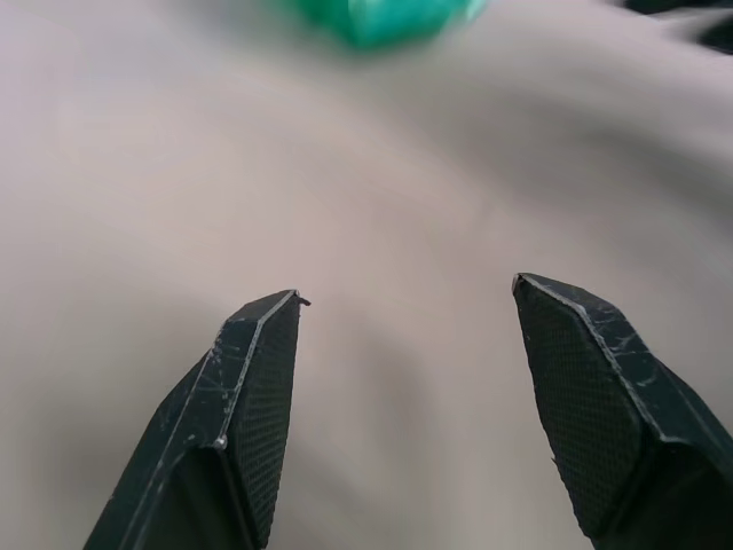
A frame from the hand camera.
far object the point at 345,18 vs the point at 586,440:
The point at 345,18
distance from camera to the point at 564,312:
8 centimetres
the point at 601,529 distance from lens:
7 centimetres
